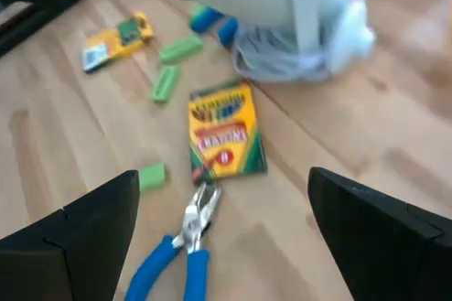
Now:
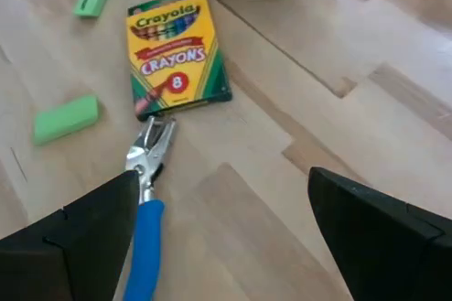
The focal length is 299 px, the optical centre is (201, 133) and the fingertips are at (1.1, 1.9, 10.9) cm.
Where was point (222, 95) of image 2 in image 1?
[259, 170]
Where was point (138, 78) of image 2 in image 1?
[195, 152]
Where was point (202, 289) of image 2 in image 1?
out of view
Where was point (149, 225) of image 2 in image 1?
[197, 271]
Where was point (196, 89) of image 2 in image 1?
[238, 164]
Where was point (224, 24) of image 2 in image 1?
[263, 111]
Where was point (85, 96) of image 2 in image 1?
[156, 164]
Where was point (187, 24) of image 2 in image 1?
[234, 110]
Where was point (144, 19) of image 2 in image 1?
[201, 105]
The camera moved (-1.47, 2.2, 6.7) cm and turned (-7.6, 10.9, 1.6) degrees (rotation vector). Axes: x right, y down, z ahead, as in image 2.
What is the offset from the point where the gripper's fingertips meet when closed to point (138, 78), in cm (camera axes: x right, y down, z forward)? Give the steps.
Match in image 1: (195, 152)
Lens distortion: small
Without the rotation = (195, 152) rotated by (7.6, -10.9, -1.6) degrees = (137, 113)
Parallax in y = 113 - 78 = 35 px
Pixels from centre = 113 - 133 = -20 px
Depth = (focal length * move down - pixels from centre * move ahead) / parallax = (299 * 2.2 - (-20) * 6.7) / 35 = (657.8 - (-134)) / 35 = 791.8 / 35 = 22.6 cm
Right of the camera = (x - centre x) * depth / focal length = (138 - 201) * 22.6 / 299 = -4.8 cm
Down from the camera = (y - centre y) * depth / focal length = (78 - 133) * 22.6 / 299 = -4.2 cm
Offset = (right, down, depth) - fingertips = (-4.8, -4.2, 22.6) - (1.1, 1.9, 10.9) = (-5.9, -6.1, 11.7) cm
Between the fingers? no
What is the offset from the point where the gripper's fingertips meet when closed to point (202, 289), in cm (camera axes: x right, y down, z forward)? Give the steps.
Match in image 1: out of view, so can't triangulate
Estimated depth ~ 17.2 cm
Right of the camera = (x - centre x) * depth / focal length = (202 - 201) * 17.2 / 299 = 0.1 cm
Down from the camera = (y - centre y) * depth / focal length = (289 - 133) * 17.2 / 299 = 9.0 cm
Offset = (right, down, depth) - fingertips = (0.1, 9.0, 17.2) - (1.1, 1.9, 10.9) = (-1.0, 7.1, 6.3) cm
Between the fingers? no
